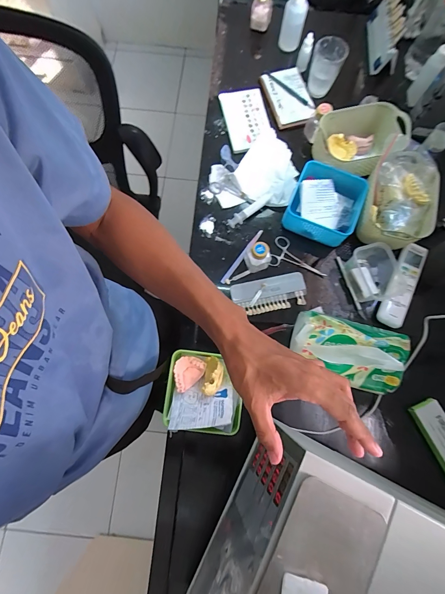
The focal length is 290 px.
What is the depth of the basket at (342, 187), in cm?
60.1
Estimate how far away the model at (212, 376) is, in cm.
53.1
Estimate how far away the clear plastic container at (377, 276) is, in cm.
57.1
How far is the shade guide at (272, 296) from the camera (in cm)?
58.5
